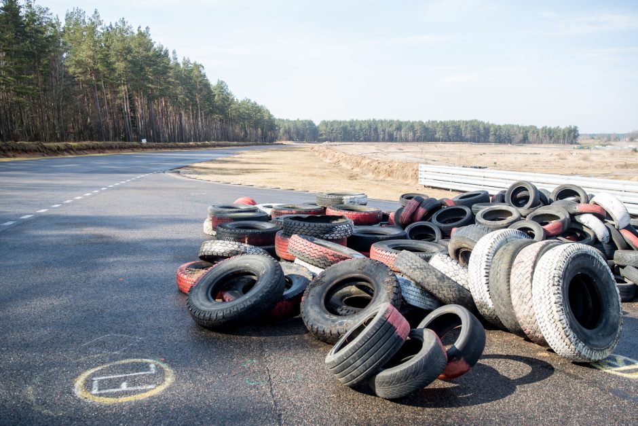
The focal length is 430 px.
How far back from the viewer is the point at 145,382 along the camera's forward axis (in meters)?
3.55

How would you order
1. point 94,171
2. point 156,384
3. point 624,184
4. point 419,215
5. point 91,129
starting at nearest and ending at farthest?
point 156,384
point 419,215
point 624,184
point 94,171
point 91,129

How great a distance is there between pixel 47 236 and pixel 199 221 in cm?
351

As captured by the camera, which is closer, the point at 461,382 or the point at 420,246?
the point at 461,382

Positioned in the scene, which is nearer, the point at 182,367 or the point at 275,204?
the point at 182,367

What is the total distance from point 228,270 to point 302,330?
4.23 ft

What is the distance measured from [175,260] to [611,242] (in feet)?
24.1

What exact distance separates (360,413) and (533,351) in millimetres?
2193

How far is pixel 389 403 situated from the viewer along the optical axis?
3363 millimetres

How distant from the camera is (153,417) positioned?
3.07 m

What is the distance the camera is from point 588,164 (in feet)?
147

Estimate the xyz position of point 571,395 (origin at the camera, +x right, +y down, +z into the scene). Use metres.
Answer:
(2.09, 1.51, 3.52)

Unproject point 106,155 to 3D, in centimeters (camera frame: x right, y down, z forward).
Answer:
(-2326, -631, 4656)

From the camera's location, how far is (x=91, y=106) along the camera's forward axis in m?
71.6

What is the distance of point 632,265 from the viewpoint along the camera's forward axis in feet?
20.4

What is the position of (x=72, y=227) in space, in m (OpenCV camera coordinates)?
(-5.72, 0.33, 9.91)

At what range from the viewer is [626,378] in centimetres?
385

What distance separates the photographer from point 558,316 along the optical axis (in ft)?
12.7

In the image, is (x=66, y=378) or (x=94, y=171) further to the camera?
(x=94, y=171)

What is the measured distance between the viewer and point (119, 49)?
224 feet

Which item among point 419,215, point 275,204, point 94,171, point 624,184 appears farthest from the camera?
point 94,171

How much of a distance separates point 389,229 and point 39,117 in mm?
69928

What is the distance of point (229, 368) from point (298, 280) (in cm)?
175
